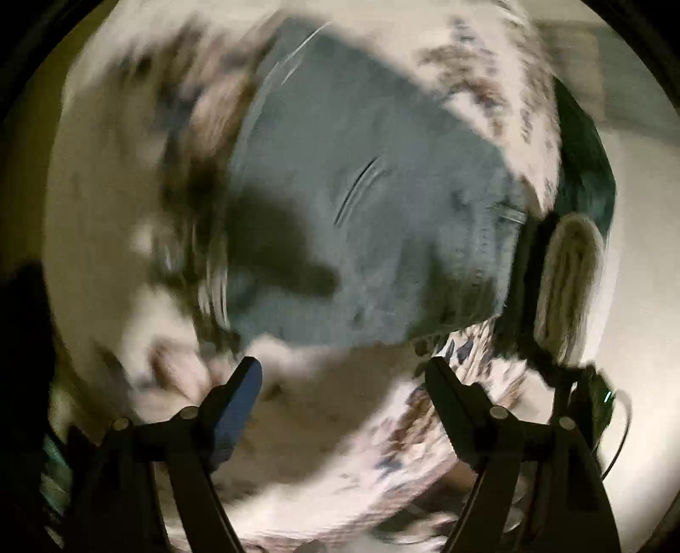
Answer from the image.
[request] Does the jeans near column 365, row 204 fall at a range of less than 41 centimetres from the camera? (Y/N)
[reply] Y
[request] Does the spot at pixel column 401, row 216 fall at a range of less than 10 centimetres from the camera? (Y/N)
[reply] N
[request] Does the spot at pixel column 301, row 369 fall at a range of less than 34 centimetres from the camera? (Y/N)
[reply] Y
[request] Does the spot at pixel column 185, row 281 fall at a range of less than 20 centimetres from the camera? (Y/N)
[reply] Y
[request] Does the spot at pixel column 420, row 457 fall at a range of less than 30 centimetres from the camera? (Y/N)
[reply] N
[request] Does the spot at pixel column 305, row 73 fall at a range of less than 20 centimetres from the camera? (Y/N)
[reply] Y
